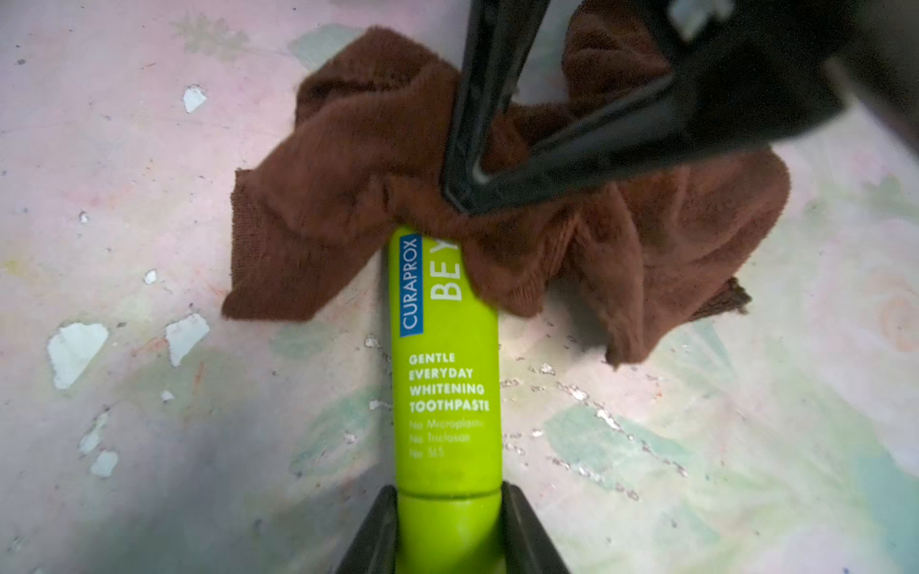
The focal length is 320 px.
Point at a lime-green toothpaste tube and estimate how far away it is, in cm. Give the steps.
Location: (445, 325)
Edges: (393, 401), (499, 398)
Span in pixels = √((499 - 393)² + (401 - 398)²) = 106 px
Actual span ≈ 2.9 cm
Distance from the camera = focal length · actual span / span in pixels = 320 · 2.9 / 106 = 8.8 cm
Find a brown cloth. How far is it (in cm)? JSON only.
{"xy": [652, 240], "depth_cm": 10.0}
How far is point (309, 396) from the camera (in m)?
0.105
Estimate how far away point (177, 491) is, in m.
0.097
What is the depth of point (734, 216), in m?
0.100
